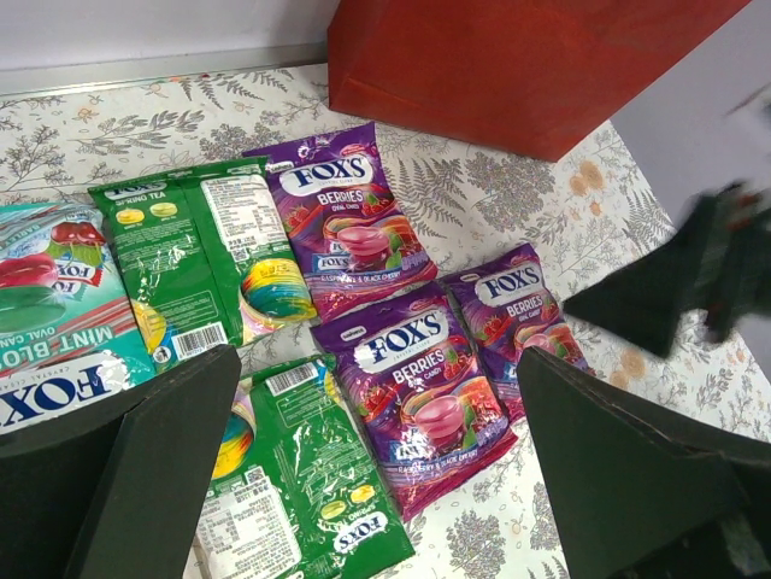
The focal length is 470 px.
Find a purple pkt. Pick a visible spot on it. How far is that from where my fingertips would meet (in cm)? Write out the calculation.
Where the fingertips would meet: pixel (376, 354), depth ≈ 14.9 cm
Purple pkt: pixel (357, 247), depth ≈ 41.4 cm
Forward = object depth − fingertip depth = 41.4 − 14.9 = 26.5 cm
Right of the fingertips ≈ -2.4 cm
Down from the fingertips ≈ -6.1 cm
Distance = √(forward² + right² + down²) = √(26.5² + (-2.4)² + (-6.1)²) = 27.3 cm
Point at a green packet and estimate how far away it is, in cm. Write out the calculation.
Location: (210, 270)
Edge pixels: (124, 280), (282, 228)
Size in pixels = √((282 − 124)² + (280 − 228)²) = 166 px
Physical size ≈ 12.5 cm
Depth = focal length × physical size ÷ size in pixels = 470 × 12.5 ÷ 166 = 35.4 cm
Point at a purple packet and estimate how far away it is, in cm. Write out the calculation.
Location: (416, 385)
Edge pixels: (375, 304), (462, 482)
Size in pixels = √((462 − 375)² + (482 − 304)²) = 198 px
Physical size ≈ 17.1 cm
Depth = focal length × physical size ÷ size in pixels = 470 × 17.1 ÷ 198 = 40.6 cm
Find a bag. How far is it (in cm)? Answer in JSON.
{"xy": [65, 310], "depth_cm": 30.5}
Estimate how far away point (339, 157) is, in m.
0.452
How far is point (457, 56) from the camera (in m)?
0.419
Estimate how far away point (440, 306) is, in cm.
44.2
